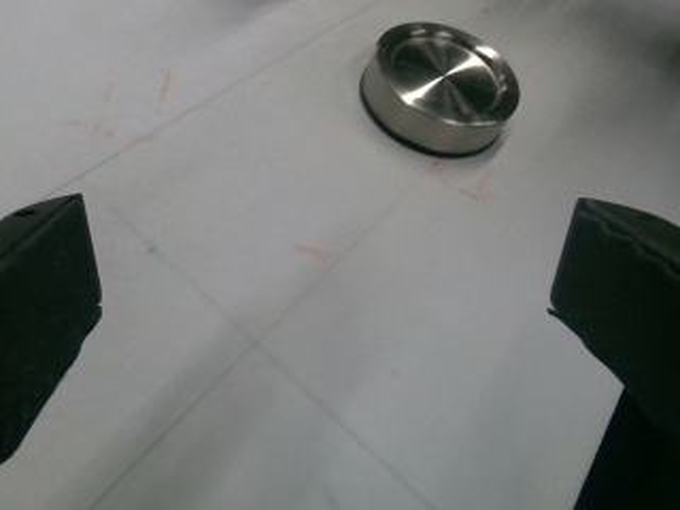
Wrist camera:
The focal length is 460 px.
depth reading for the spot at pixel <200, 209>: 17.1 centimeters
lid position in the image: <438, 88>
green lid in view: no
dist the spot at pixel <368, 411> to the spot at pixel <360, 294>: 4.2 centimeters
